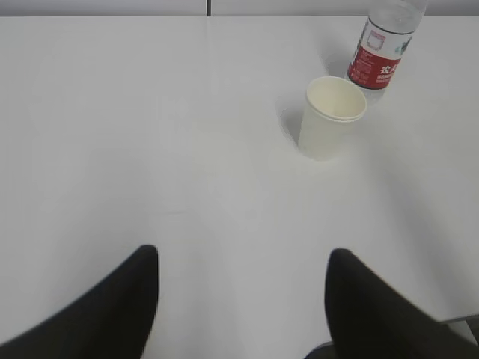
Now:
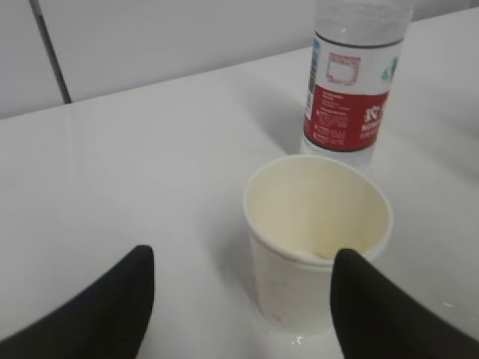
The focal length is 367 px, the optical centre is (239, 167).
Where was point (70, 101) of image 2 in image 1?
[210, 14]
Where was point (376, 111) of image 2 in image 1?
[388, 69]
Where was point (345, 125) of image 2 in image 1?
[369, 72]
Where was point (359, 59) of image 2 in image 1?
[385, 37]
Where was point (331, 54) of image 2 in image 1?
[371, 31]
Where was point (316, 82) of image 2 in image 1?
[361, 44]
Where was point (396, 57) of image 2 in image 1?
[406, 42]
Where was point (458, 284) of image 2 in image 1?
[393, 161]
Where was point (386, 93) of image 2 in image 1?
[397, 60]
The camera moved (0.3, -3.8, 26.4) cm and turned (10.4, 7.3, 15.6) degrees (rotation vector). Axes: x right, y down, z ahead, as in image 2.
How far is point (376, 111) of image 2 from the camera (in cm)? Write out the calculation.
In image 1: (388, 69)
Lens distortion: small
Corrected for the turn = (388, 69) rotated by (-10.4, -7.3, -15.6) degrees = (312, 112)
Disparity in x = 312 - 376 = -64 px
Pixels from centre = 312 - 239 = 73 px
Depth = (focal length × move right - pixels from centre × move ahead) / disparity = (367 × 0.3 - 73 × 26.4) / (-64) = (110.1 - 1927.2) / (-64) = -1817.1 / (-64) = 28.4 cm
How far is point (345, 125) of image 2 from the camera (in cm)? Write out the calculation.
In image 1: (369, 72)
Lens distortion: small
Corrected for the turn = (369, 72) rotated by (-10.4, -7.3, -15.6) degrees = (296, 119)
Disparity in x = 296 - 345 = -49 px
Pixels from centre = 296 - 239 = 57 px
Depth = (focal length × move right - pixels from centre × move ahead) / disparity = (367 × 0.3 - 57 × 26.4) / (-49) = (110.1 - 1504.8) / (-49) = -1394.7 / (-49) = 28.5 cm
